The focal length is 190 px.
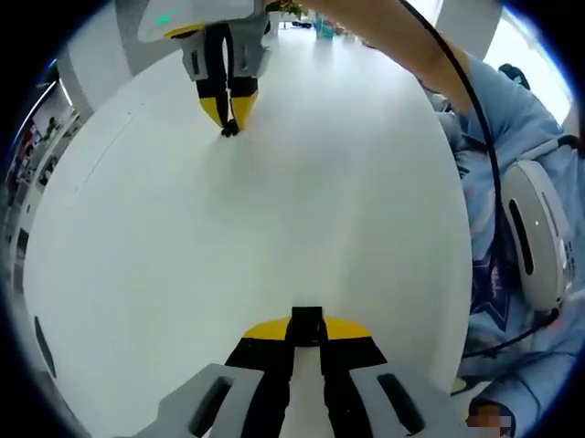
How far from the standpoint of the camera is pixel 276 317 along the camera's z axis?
11.9cm

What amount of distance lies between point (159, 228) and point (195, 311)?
8.1 cm

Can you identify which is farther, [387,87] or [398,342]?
[387,87]

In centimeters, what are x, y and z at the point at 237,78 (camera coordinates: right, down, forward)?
(-5.5, -13.2, 12.1)

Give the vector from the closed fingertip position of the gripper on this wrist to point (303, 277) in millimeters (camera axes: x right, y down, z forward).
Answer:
(4, -18, 6)

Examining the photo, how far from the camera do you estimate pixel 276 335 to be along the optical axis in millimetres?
84

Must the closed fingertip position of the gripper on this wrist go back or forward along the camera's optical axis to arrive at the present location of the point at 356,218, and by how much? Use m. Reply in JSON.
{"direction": "forward", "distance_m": 0.026}

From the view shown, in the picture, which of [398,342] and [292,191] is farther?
[292,191]

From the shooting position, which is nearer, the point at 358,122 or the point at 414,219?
the point at 414,219

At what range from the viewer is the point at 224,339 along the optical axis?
110 millimetres

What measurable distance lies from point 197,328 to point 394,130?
290 millimetres

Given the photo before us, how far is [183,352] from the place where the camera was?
102 mm

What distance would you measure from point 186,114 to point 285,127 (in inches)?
6.25

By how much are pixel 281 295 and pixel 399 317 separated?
0.089 meters

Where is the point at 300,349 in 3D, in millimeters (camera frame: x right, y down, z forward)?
(0, 78, 109)

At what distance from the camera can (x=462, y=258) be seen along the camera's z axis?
0.141 meters

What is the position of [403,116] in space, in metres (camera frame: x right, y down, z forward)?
(0.153, -0.171, 0.221)

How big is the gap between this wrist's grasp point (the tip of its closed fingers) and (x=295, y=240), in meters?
0.047

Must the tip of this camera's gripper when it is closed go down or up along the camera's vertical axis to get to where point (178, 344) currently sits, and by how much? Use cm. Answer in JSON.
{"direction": "down", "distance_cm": 3.4}

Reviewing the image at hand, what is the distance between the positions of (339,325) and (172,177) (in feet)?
0.640

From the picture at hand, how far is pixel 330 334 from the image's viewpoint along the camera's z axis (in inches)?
3.33

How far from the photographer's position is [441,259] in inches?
5.49

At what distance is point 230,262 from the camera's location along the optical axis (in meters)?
0.132

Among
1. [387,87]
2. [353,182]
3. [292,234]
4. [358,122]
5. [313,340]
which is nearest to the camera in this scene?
[313,340]

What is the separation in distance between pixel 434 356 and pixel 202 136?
319 mm

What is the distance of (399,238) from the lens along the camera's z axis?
0.145 metres

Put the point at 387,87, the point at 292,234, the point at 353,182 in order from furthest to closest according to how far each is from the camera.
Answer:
the point at 387,87, the point at 353,182, the point at 292,234
